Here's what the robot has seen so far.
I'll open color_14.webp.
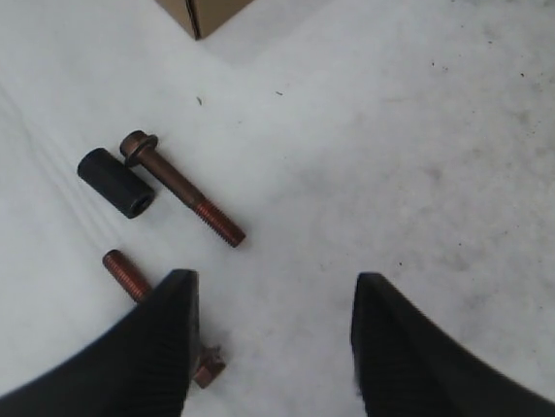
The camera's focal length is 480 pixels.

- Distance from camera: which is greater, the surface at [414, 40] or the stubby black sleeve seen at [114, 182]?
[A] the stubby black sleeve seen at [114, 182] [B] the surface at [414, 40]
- B
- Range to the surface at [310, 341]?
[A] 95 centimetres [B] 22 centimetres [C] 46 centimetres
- B
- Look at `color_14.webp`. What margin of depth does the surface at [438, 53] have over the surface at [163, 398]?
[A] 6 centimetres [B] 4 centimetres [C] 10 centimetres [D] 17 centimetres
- D
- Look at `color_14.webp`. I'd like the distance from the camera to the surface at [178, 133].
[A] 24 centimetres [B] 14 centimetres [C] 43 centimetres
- A
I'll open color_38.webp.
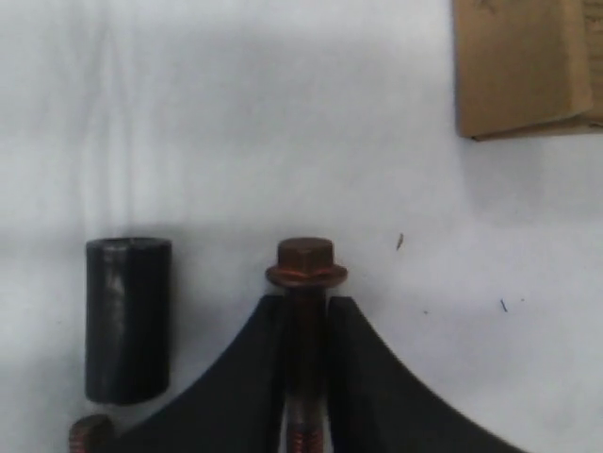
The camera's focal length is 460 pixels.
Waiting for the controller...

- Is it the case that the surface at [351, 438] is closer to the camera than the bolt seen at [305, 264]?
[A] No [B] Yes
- B
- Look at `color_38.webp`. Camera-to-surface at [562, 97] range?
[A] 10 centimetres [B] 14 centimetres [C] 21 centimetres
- A
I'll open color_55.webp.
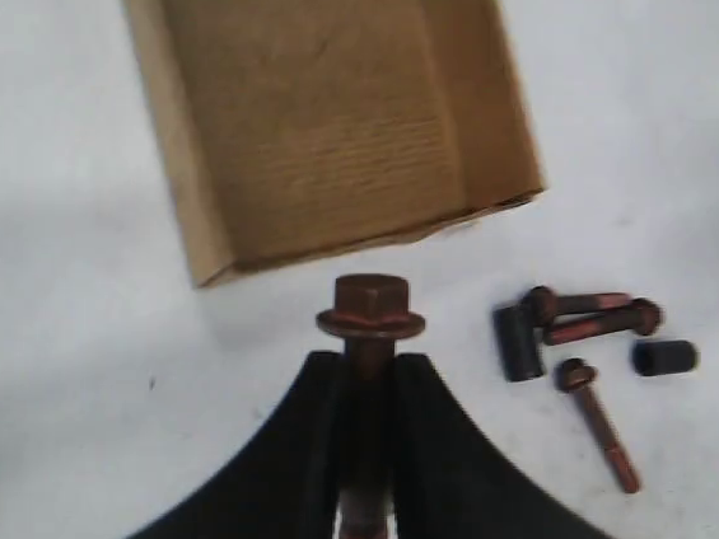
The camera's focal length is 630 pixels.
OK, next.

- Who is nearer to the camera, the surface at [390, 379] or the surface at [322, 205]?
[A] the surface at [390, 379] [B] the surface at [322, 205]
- A
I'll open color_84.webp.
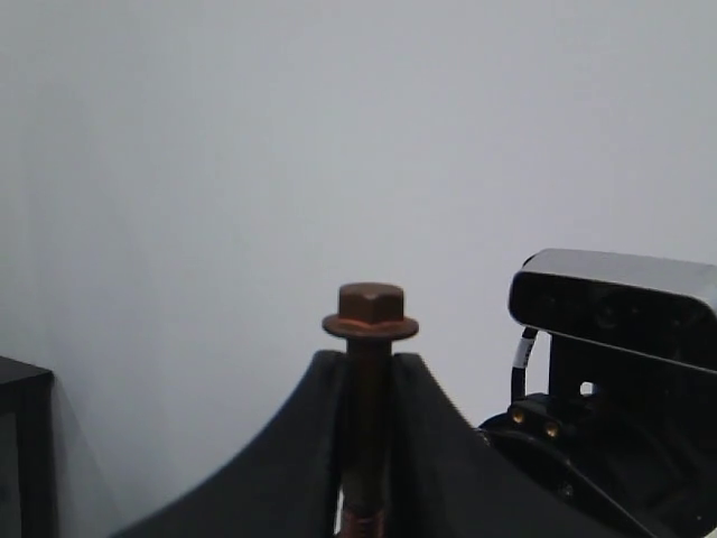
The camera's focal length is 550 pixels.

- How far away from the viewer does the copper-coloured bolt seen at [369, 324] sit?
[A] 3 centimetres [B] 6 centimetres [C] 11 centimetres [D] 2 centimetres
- C
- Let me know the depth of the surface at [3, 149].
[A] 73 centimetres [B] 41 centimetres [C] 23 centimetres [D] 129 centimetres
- D
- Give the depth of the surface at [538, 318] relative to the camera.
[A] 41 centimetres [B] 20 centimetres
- B
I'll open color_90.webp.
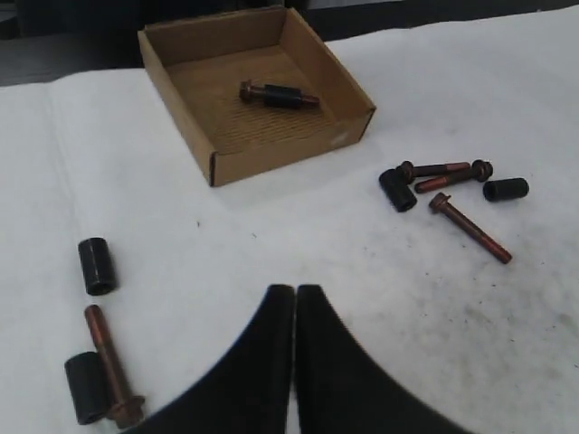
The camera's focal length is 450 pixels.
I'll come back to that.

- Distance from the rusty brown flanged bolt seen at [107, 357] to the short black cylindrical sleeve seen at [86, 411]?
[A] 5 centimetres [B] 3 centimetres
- B
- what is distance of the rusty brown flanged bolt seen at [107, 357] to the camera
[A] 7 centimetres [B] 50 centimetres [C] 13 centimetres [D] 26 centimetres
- D
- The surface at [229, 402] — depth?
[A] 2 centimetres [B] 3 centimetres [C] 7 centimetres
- C
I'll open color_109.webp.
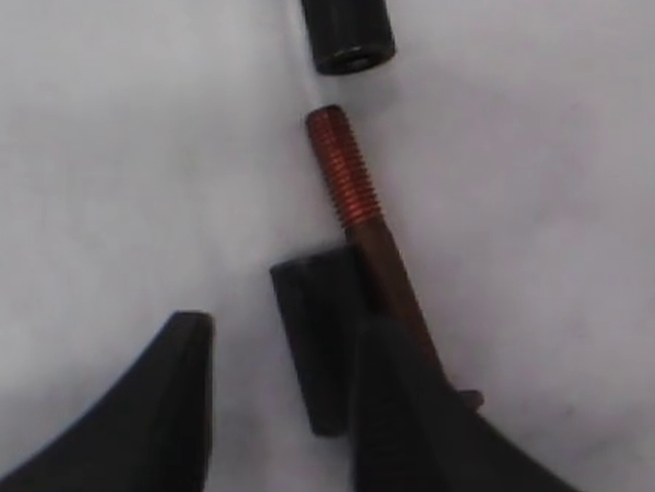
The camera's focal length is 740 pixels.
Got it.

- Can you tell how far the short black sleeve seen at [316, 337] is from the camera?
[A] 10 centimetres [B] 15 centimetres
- B
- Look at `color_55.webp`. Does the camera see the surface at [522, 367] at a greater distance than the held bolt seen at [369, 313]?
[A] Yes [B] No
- A
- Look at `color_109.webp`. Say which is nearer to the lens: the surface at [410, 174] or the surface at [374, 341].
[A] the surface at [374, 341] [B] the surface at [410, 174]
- A
